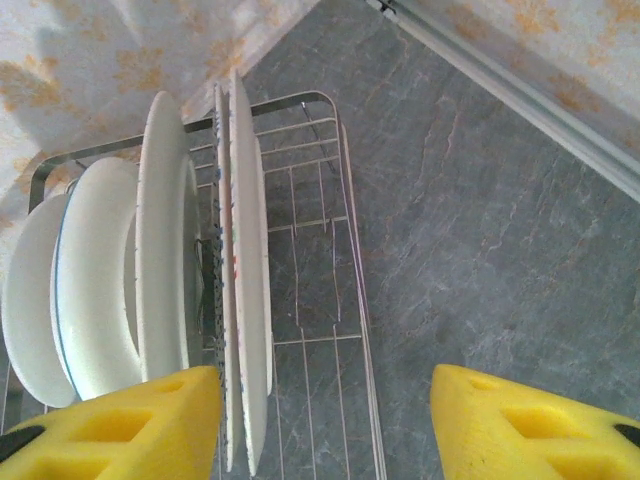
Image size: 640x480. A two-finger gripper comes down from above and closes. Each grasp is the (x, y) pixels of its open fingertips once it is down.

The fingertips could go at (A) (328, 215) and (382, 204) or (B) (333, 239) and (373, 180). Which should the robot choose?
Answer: A

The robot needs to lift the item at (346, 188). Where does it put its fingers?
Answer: [[335, 204], [366, 198]]

